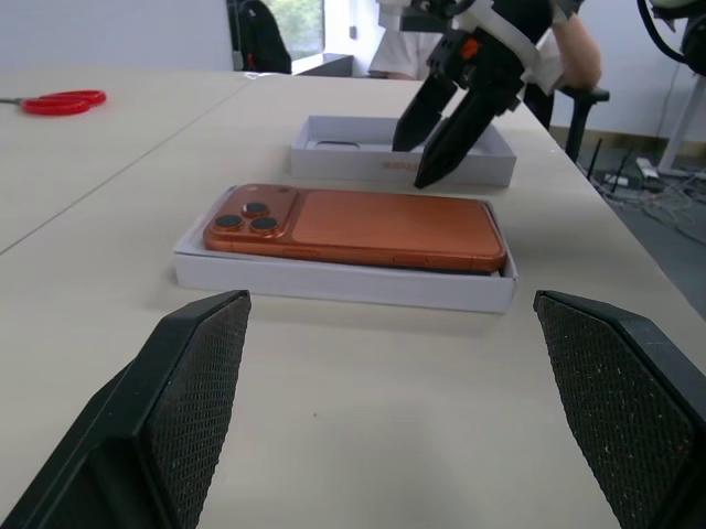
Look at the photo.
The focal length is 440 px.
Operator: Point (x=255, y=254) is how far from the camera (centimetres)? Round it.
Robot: Looks like 23 centimetres.
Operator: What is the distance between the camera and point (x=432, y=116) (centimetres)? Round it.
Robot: Estimated at 33 centimetres.
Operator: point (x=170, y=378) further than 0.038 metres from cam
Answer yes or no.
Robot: yes
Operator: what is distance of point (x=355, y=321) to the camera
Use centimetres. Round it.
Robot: It's 22 centimetres away.
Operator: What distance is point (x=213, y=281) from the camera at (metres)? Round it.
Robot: 0.23 metres.
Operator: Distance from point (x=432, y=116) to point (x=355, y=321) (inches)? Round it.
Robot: 8 inches
